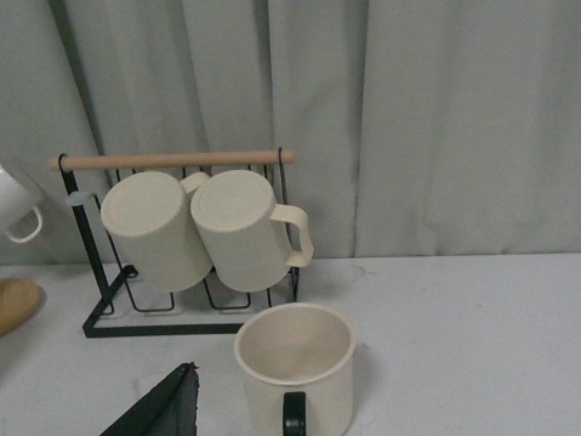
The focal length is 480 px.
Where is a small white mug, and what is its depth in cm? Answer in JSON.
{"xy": [240, 220], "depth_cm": 41.1}
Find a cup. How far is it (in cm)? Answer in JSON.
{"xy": [294, 349], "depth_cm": 43.2}
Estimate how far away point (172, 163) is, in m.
0.471
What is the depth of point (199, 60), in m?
0.471
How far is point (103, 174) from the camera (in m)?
0.514
